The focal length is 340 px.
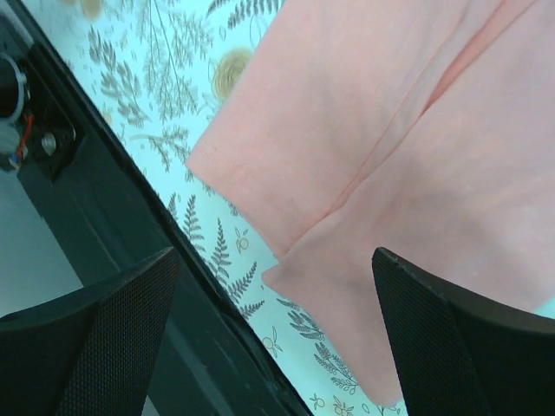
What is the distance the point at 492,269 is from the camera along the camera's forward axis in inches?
6.98

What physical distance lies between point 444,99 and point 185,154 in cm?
18.2

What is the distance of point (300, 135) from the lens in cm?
22.0

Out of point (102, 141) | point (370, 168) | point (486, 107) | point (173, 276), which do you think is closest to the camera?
point (173, 276)

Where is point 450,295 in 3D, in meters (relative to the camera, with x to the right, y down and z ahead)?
(0.046, 0.023, 0.091)

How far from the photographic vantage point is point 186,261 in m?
0.275

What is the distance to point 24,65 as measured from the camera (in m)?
0.340

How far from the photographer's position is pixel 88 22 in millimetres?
303

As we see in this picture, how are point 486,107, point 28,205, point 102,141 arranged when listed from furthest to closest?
point 28,205
point 102,141
point 486,107

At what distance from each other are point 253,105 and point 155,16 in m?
0.121

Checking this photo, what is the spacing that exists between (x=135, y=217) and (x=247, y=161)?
0.418 feet

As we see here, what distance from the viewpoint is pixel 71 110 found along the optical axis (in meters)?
0.324

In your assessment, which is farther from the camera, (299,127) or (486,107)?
(299,127)

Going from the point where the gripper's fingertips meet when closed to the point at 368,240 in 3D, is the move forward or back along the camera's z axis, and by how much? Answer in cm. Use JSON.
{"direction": "forward", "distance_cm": 5.6}

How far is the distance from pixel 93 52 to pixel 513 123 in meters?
0.330

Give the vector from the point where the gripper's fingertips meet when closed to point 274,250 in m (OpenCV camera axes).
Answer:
(-0.001, 0.007, 0.082)

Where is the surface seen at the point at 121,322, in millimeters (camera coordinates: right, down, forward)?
(-44, 31, 96)

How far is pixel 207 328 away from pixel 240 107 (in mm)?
171

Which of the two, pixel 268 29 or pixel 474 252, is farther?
pixel 268 29

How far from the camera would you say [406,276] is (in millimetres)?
110

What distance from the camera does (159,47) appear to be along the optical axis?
0.879ft

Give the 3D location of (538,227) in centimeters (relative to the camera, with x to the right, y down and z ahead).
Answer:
(12.9, 0.8, 16.7)

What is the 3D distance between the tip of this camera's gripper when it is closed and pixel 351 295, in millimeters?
86

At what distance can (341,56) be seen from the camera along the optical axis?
20.4cm

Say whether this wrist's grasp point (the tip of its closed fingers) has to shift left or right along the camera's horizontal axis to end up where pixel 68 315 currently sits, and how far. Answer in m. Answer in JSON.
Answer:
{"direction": "left", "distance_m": 0.046}

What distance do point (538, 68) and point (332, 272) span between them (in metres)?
0.151

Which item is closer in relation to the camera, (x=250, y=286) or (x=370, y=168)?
(x=370, y=168)
